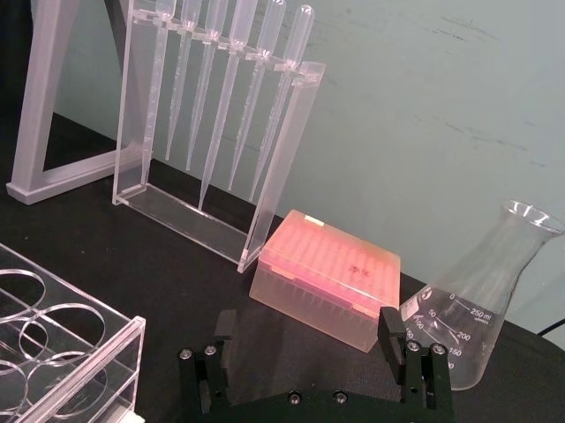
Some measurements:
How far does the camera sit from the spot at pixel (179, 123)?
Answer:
75.5 centimeters
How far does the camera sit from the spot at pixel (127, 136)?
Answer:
32.3 centimeters
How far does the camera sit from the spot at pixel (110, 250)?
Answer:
30.2 centimeters
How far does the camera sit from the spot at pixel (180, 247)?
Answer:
33.3 centimeters
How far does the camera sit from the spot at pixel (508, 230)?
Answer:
23.5 centimeters
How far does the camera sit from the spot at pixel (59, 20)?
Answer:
26.6 centimeters
